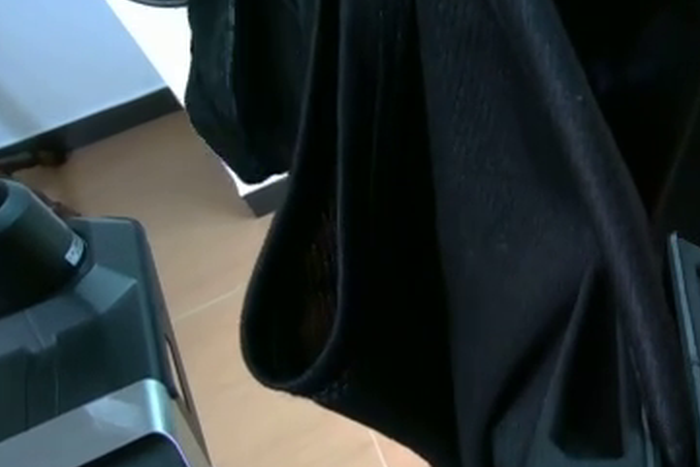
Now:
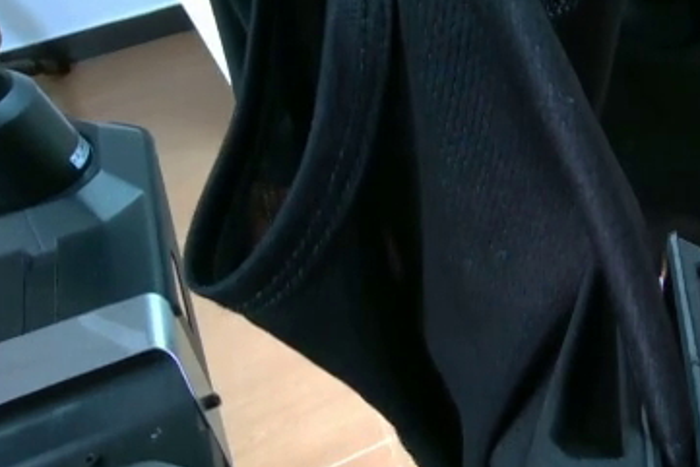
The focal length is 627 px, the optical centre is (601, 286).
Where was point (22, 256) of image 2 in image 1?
[23, 355]
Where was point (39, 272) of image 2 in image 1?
[40, 368]
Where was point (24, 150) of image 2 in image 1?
[22, 252]
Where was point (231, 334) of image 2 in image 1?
[234, 405]
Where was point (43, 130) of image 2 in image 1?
[39, 232]
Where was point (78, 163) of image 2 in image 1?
[73, 260]
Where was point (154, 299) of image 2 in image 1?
[150, 384]
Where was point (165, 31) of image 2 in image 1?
[156, 113]
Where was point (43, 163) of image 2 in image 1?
[41, 264]
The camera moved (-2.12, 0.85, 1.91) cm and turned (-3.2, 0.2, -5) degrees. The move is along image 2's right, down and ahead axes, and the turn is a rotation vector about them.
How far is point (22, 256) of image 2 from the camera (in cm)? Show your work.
Match in image 1: (23, 355)
Lens distortion: too large to triangulate
Depth ~ 43.4 cm
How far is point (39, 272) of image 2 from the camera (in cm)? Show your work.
Match in image 1: (40, 368)
Lens distortion: too large to triangulate
Depth ~ 42.7 cm
